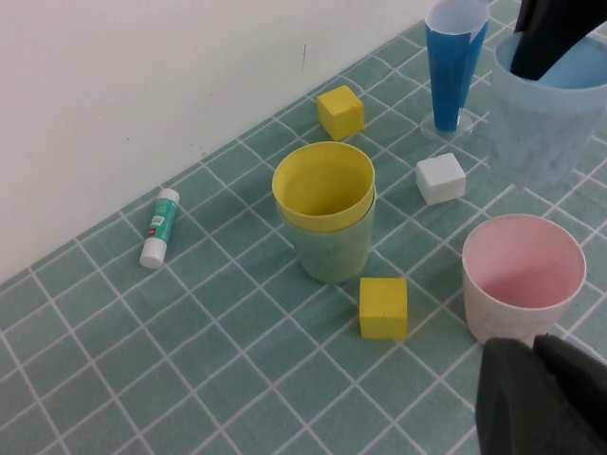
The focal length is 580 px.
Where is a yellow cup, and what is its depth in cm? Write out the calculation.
Pixel: (323, 182)
Edges: (272, 187), (373, 187)
Size in pixels = 373 - 272 = 101 px
True size ≈ 7.7 cm
Distance = focal length × true size / size in pixels = 580 × 7.7 / 101 = 44.2 cm
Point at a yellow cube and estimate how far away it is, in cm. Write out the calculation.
Pixel: (340, 106)
Edges: (331, 90), (350, 134)
Size in pixels = √((350 - 331)² + (134 - 90)²) = 48 px
True size ≈ 5.0 cm
Distance = focal length × true size / size in pixels = 580 × 5.0 / 48 = 60.4 cm
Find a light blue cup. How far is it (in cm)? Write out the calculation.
Pixel: (334, 256)
Edges: (294, 248), (371, 238)
Size in pixels = √((371 - 294)² + (248 - 238)²) = 78 px
True size ≈ 6.2 cm
Distance = focal length × true size / size in pixels = 580 × 6.2 / 78 = 46.1 cm
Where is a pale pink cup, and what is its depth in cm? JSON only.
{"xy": [524, 263], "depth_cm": 43.7}
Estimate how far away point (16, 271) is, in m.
0.554
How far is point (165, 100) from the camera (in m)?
0.554
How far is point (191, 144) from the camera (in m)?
0.606
